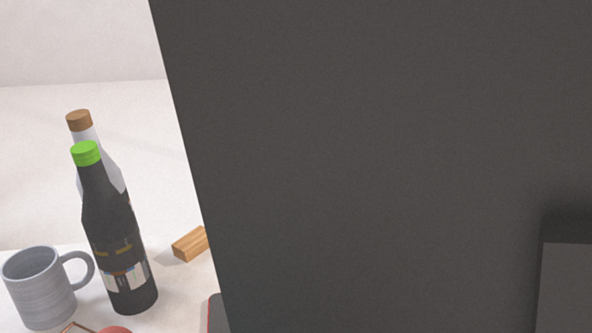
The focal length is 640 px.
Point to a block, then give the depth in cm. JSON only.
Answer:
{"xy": [191, 244], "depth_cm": 89.1}

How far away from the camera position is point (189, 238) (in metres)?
0.904

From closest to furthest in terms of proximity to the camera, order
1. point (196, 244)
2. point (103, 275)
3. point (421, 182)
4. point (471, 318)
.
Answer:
1. point (421, 182)
2. point (471, 318)
3. point (103, 275)
4. point (196, 244)

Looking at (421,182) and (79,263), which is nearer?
(421,182)

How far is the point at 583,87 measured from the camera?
377mm

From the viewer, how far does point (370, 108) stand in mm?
416

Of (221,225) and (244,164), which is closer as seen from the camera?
(244,164)

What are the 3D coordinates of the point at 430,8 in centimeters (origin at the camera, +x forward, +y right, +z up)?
(37.3, 7.8, 9.2)

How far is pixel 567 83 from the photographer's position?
0.378 m

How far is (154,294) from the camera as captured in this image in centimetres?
82.6

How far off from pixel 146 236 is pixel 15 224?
193.6 cm

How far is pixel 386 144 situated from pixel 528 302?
166 millimetres

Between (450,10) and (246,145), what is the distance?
0.551 ft

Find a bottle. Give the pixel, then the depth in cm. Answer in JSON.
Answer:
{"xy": [113, 235], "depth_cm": 75.0}

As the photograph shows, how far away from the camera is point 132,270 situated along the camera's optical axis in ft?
2.567

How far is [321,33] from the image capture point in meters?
0.397

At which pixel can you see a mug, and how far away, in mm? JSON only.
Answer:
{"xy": [45, 289], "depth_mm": 785}

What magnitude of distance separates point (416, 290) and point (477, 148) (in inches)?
5.24

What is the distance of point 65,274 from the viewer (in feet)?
2.675

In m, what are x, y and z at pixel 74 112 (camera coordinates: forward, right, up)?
(0.804, -0.277, 0.068)
